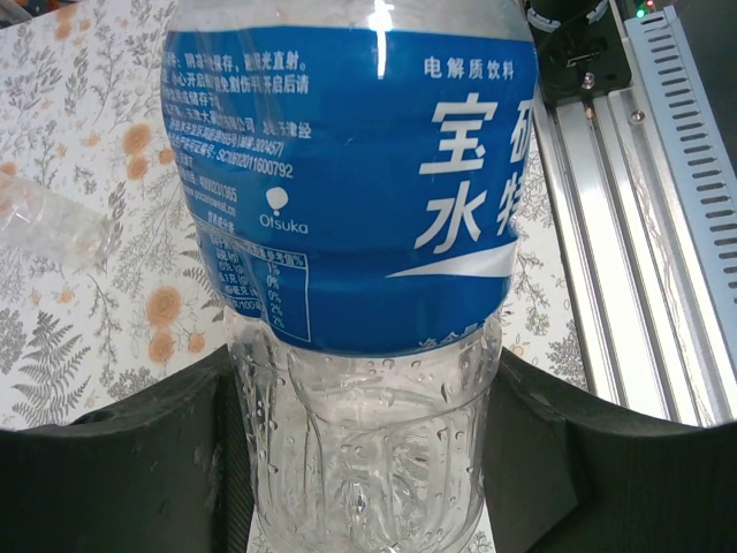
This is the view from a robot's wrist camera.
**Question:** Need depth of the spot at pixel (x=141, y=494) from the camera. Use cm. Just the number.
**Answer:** 6.5

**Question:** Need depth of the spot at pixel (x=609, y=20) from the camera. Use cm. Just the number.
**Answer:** 39.2

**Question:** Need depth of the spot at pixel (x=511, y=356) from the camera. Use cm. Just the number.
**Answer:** 11.1

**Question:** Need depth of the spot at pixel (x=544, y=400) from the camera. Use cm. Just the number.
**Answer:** 8.4

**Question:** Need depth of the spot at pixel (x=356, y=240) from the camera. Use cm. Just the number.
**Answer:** 5.9

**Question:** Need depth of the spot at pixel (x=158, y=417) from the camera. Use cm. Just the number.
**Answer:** 7.5

